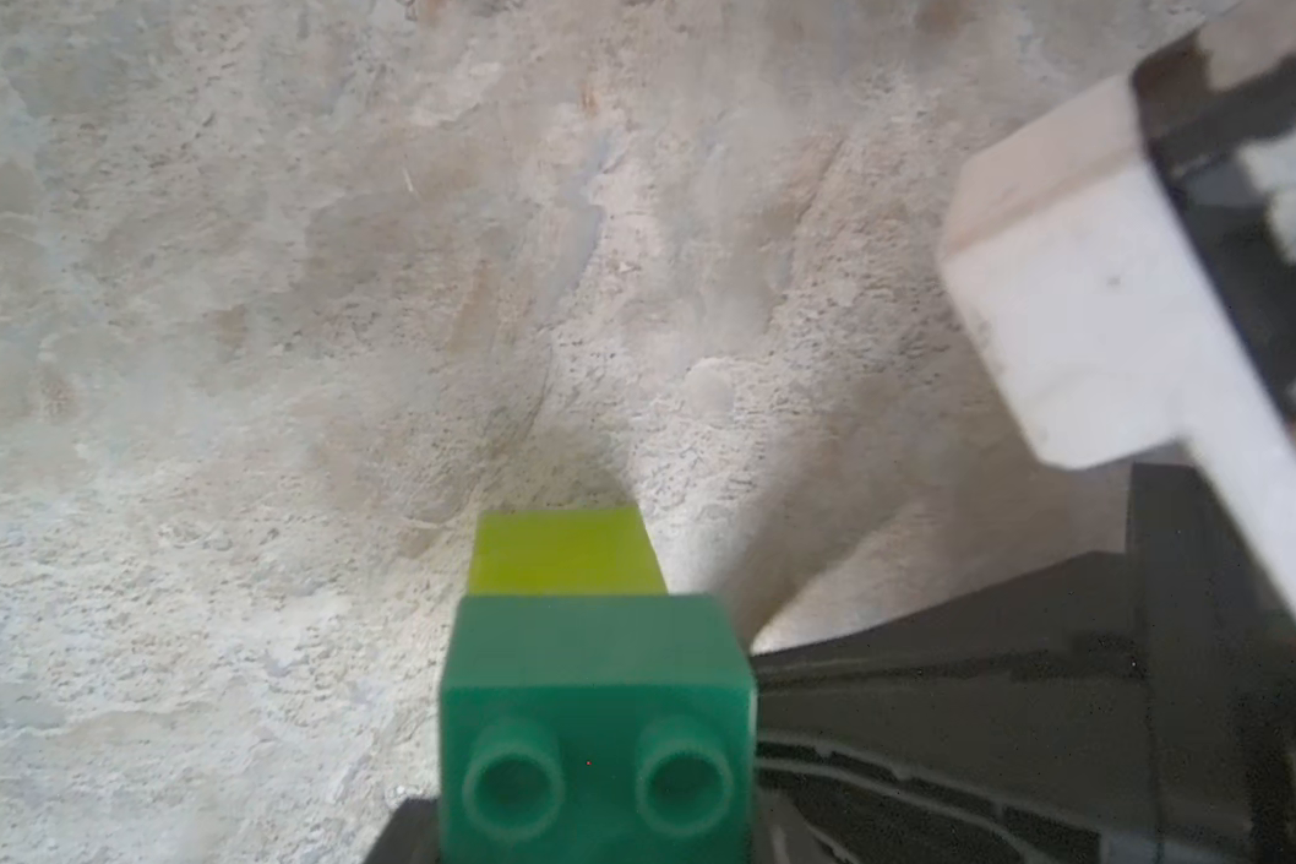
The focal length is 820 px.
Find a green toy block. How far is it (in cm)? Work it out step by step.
Position in the image: (599, 694)
Endpoints: (440, 826), (747, 826)
Apparent size = 747 - 440 = 307 px
Actual size: about 3.0 cm
Distance from the camera = focal length * actual size / apparent size = 820 * 3.0 / 307 = 8.0 cm
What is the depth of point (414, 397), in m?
0.147
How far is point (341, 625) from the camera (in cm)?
15.5
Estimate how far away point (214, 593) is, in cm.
15.1
